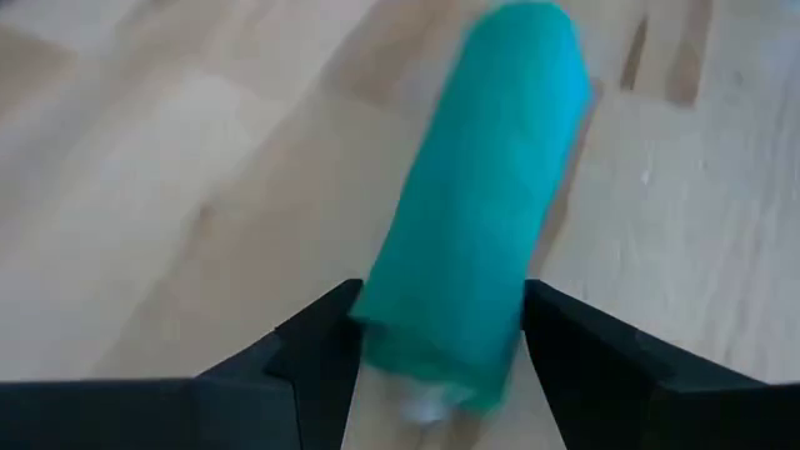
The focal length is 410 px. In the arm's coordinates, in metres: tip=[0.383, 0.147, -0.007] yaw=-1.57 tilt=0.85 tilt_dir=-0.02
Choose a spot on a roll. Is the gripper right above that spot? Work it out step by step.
Roll: pixel (481, 205)
Where the gripper would land: (446, 295)
Offset right in the picture ≈ 0.007 m
Offset up in the picture ≈ 0.015 m
Picture right, in the arm's axes = (cos(yaw), sin(yaw)) = (cos(-1.57), sin(-1.57)) = (0.001, -1.000)
Picture up, in the arm's axes = (-sin(yaw), cos(yaw)) = (1.000, 0.001)
Move = offset right · picture right + offset up · picture up = 0.007 · (0.001, -1.000) + 0.015 · (1.000, 0.001) = (0.015, -0.007) m
Goal = tip + move = (0.383, 0.147) + (0.015, -0.007) = (0.398, 0.140) m
Distance to move = √(0.015² + (-0.007)²) = 0.017 m
Lined up (within 0.02 m)? 0.017 < 0.02, so yes
